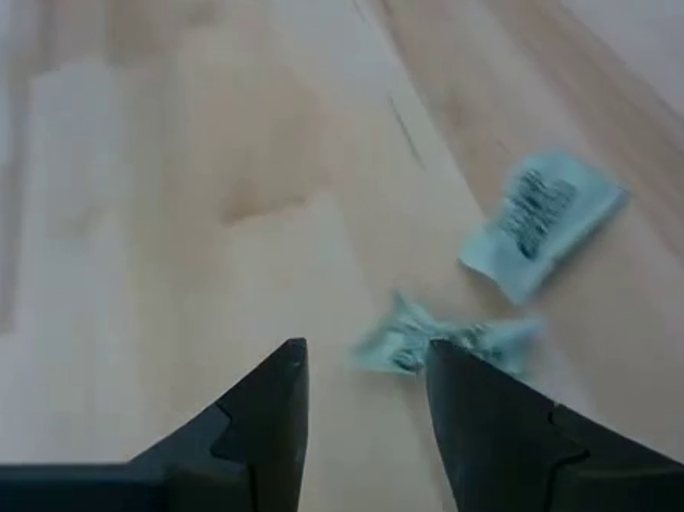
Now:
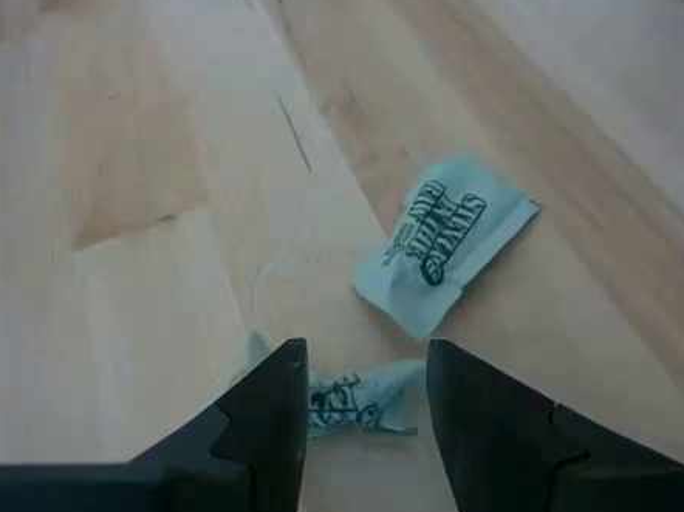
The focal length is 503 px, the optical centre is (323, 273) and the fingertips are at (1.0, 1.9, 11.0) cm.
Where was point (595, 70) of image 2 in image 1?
out of view
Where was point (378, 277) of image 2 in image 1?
[481, 250]
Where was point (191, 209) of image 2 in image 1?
[319, 193]
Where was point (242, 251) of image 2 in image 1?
[364, 227]
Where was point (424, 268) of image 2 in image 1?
[521, 244]
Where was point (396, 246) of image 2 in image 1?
[497, 224]
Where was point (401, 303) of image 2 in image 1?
[502, 272]
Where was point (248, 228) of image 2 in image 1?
[368, 208]
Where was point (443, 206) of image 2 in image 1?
[539, 192]
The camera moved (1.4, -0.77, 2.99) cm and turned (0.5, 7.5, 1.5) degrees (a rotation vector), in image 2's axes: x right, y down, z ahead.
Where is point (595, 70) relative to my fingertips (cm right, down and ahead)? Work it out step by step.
In image 1: out of view, so can't triangulate
Depth ≈ 16.4 cm
Right of the camera ≈ 9.0 cm
Down from the camera ≈ -6.7 cm
Offset = (right, down, depth) − fingertips = (9.0, -6.7, 16.4) − (1.0, 1.9, 11.0) = (8.0, -8.6, 5.4) cm
Between the fingers? no
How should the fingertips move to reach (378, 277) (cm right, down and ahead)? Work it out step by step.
In image 1: (481, 250)
Lens distortion: small
Without the rotation = (481, 250) rotated by (-0.5, -7.5, -1.5) degrees = (411, 252)
Shift in x = 411 − 378 = 33 px
Pixels from centre = 411 − 323 = 88 px
Depth = (focal length × move right − pixels from centre × move ahead) ÷ shift = (503 × 1.4 − 88 × 2.99) ÷ 33 = (704.2 − 263.12) ÷ 33 = 441.08 ÷ 33 = 13.4 cm
Right of the camera = (x − centre x) × depth ÷ focal length = (378 − 323) × 13.4 ÷ 503 = 1.5 cm
Down from the camera = (y − centre y) × depth ÷ focal length = (277 − 273) × 13.4 ÷ 503 = 0.1 cm
Offset = (right, down, depth) − fingertips = (1.5, 0.1, 13.4) − (1.0, 1.9, 11.0) = (0.5, -1.8, 2.4) cm
Between the fingers? no
